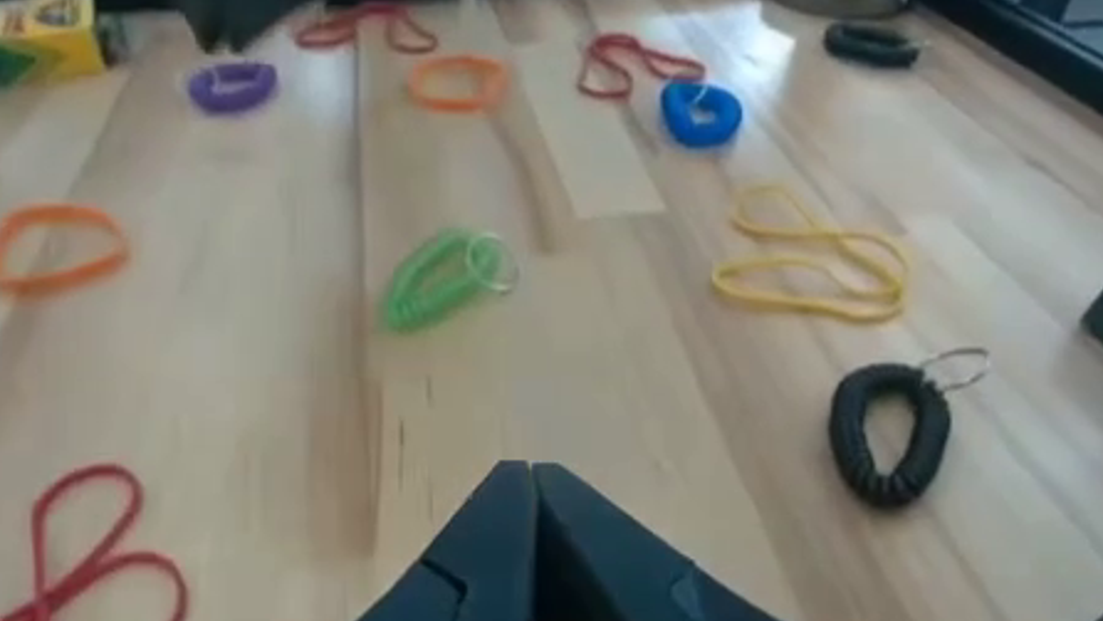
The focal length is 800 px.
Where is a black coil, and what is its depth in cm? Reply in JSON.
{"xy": [881, 379], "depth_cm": 26.0}
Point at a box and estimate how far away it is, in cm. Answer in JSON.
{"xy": [30, 40], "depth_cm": 46.0}
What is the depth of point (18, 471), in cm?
24.9
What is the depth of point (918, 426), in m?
0.24
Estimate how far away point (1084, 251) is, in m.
0.33
